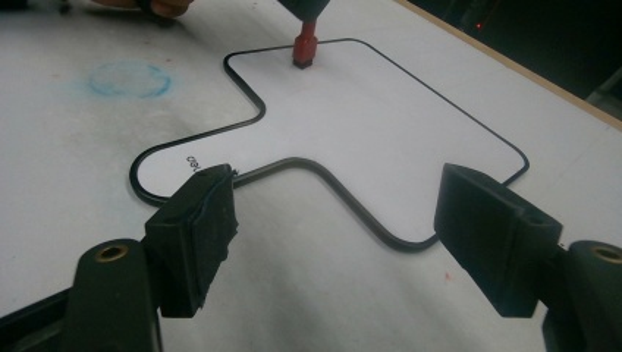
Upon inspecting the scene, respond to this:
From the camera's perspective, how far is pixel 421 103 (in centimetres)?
26.6

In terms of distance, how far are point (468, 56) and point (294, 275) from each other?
36.0cm

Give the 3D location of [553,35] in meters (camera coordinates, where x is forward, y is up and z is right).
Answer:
(1.419, 0.627, 1.091)

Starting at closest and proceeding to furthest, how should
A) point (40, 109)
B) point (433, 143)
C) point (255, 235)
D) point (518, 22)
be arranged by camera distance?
point (255, 235), point (40, 109), point (433, 143), point (518, 22)

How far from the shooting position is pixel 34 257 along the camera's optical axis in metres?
0.12

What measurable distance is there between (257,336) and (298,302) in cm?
2.1

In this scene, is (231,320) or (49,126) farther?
(49,126)

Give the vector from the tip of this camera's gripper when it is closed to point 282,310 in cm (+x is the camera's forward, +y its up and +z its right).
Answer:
(1.8, -4.8, -2.0)

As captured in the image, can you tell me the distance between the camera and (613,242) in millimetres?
204

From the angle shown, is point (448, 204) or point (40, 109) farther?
point (40, 109)

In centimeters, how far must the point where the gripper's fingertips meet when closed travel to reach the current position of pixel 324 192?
6.6

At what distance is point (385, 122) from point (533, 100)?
0.21 meters

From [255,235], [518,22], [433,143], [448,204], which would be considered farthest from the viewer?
[518,22]

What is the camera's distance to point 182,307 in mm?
69

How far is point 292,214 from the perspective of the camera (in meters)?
0.16

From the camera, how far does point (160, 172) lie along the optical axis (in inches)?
6.27

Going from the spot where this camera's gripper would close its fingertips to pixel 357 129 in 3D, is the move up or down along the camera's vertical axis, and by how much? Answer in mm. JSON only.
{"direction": "up", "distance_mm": 38}

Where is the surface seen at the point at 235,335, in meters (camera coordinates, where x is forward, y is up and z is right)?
(0.120, -0.060, -0.028)

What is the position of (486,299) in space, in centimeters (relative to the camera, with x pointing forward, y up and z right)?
(15.4, -6.0, 8.5)

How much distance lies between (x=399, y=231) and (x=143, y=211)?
0.13 meters

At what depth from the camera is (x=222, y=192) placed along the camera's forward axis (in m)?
0.09

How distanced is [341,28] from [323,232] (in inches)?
10.67

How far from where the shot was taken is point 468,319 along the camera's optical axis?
0.476 ft

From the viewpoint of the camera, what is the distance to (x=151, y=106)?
0.650ft

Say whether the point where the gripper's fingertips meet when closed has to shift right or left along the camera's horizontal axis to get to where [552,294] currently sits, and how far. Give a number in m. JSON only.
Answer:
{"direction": "right", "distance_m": 0.042}

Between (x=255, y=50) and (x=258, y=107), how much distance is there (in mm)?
78

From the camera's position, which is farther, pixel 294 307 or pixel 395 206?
pixel 395 206
